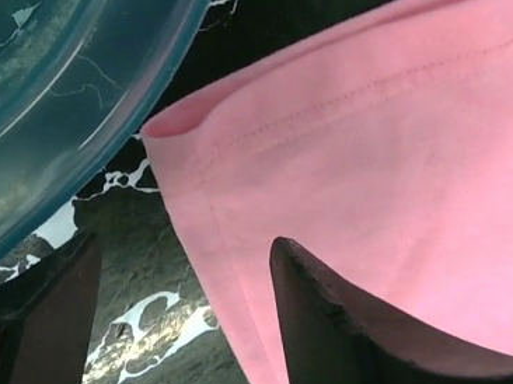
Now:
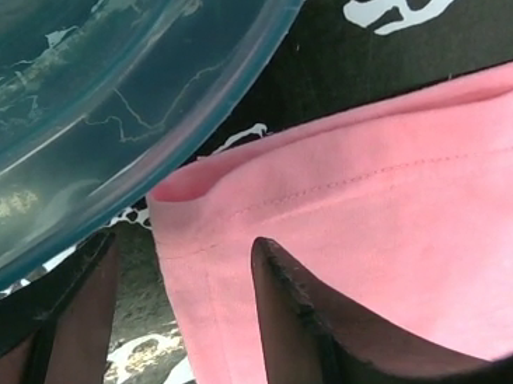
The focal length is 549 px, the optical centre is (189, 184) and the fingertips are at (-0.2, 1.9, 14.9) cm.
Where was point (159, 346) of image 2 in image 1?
[168, 303]
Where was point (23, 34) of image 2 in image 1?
out of view
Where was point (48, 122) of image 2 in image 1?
[18, 98]
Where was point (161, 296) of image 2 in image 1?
[163, 254]
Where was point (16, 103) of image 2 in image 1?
out of view
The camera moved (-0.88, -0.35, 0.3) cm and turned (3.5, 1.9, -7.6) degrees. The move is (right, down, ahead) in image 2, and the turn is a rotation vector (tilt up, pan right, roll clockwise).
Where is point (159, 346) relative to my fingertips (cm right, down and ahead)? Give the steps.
Same point in image 1: (168, 303)
Lens distortion: small
Without the rotation = (168, 303) rotated by (-3.5, -1.9, 7.6) degrees = (131, 334)
Disparity in x = 131 - 159 = -28 px
Pixels from centre = 131 - 189 = -58 px
Depth = (focal length * move right - pixels from centre * move ahead) / disparity = (549 * (-0.88) - (-58) * 0.3) / (-28) = (-483.12 - (-17.4)) / (-28) = -465.72 / (-28) = 16.6 cm
Right of the camera = (x - centre x) * depth / focal length = (159 - 189) * 16.6 / 549 = -0.9 cm
Down from the camera = (y - centre y) * depth / focal length = (346 - 184) * 16.6 / 549 = 4.9 cm
From the fingertips = (right, down, depth) - fingertips = (-0.9, 4.9, 16.6) - (-0.2, 1.9, 14.9) = (-0.7, 3.0, 1.7) cm
Between the fingers? no
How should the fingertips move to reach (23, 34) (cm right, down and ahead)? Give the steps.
Same point in image 1: out of view, so can't triangulate
Depth by eye ≈ 14.3 cm
Right of the camera = (x - centre x) * depth / focal length = (23 - 189) * 14.3 / 549 = -4.3 cm
Down from the camera = (y - centre y) * depth / focal length = (34 - 184) * 14.3 / 549 = -3.9 cm
From the fingertips = (right, down, depth) - fingertips = (-4.3, -3.9, 14.3) - (-0.2, 1.9, 14.9) = (-4.1, -5.8, -0.6) cm
Between the fingers? no
